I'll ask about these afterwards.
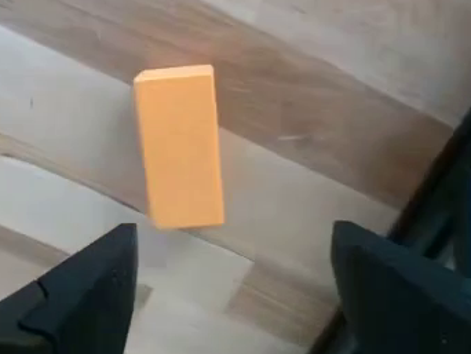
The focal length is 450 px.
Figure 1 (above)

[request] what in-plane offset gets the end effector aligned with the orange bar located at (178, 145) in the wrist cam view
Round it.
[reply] 0.02 m to the left, 0.00 m up
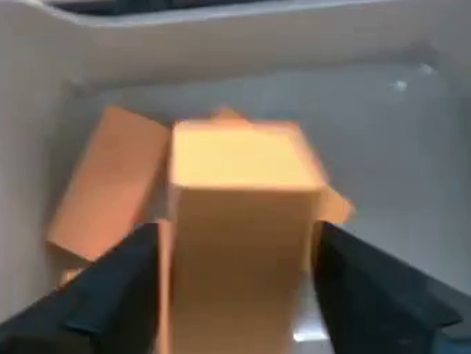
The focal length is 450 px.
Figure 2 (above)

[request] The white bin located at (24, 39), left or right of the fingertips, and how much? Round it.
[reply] 0.07 m to the left
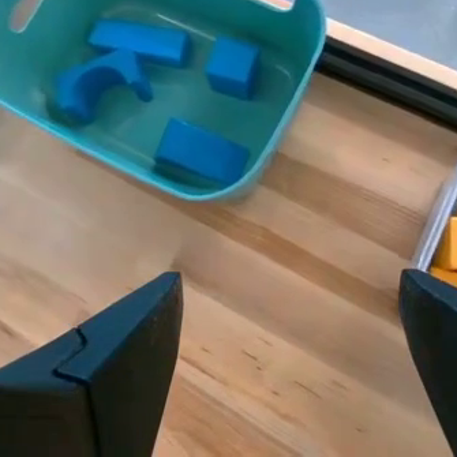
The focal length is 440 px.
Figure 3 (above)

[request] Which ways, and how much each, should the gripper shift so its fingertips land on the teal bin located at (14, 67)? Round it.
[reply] 0.18 m to the left, 0.04 m up, 0.23 m forward
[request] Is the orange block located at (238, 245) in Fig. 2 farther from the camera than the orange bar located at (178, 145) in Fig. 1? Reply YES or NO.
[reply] NO
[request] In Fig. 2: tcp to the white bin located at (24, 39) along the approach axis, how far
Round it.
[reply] 0.06 m
